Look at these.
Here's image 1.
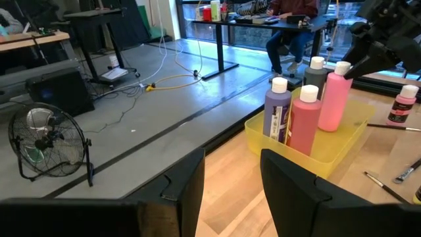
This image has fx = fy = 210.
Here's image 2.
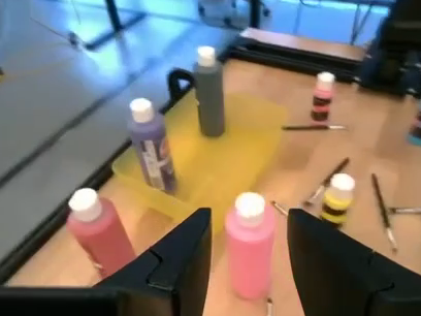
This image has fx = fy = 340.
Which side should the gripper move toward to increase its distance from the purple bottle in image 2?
right
